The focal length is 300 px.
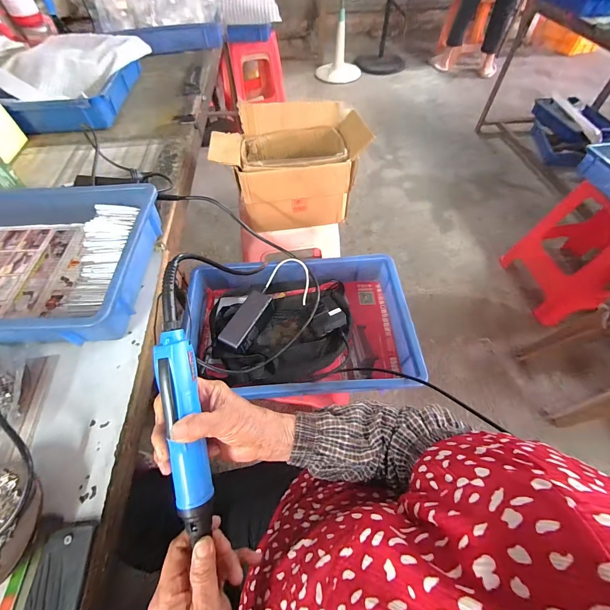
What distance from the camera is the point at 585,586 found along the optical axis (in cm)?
12.8

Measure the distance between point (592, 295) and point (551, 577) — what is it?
1.275 metres

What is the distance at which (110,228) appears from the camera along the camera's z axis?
0.518 meters

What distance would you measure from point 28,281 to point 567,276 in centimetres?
154.7

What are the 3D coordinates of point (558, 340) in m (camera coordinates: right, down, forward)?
(0.990, 0.139, 1.154)

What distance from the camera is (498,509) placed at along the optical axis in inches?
6.70

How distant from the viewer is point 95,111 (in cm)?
72.5

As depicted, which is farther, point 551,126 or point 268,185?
point 551,126

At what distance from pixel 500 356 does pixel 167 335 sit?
1.193 m

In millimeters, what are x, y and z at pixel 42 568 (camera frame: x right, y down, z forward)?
(-261, 262, 293)

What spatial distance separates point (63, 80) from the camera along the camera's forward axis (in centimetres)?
78.4

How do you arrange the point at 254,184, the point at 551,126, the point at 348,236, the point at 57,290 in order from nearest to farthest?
1. the point at 57,290
2. the point at 254,184
3. the point at 348,236
4. the point at 551,126

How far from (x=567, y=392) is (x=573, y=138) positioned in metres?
1.746

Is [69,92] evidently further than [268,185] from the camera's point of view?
Yes

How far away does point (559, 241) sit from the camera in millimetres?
1244

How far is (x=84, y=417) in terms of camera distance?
14.95 inches

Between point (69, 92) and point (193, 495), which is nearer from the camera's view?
point (193, 495)

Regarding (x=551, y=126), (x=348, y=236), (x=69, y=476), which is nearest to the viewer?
(x=69, y=476)

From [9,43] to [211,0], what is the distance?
0.649 meters

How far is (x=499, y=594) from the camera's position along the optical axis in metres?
0.147

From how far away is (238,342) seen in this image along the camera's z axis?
559 millimetres

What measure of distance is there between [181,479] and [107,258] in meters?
0.401

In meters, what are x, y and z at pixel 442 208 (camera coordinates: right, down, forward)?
(0.729, -0.511, 1.571)
